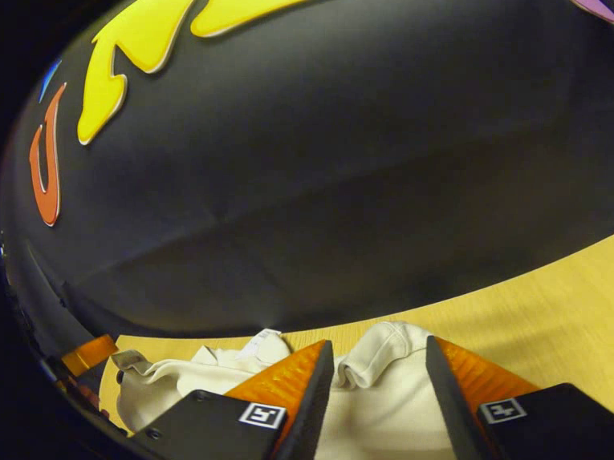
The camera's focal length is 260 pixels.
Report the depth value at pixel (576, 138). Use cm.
Roughly 12.7 cm.
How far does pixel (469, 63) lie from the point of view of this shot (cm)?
It's roughly 12.9 cm from the lens.
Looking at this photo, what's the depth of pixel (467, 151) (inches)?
Approximately 6.7 in.
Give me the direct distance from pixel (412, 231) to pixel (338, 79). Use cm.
Looks like 16.1 cm.
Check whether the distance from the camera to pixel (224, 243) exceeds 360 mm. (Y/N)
N
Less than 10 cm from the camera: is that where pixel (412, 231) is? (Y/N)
N
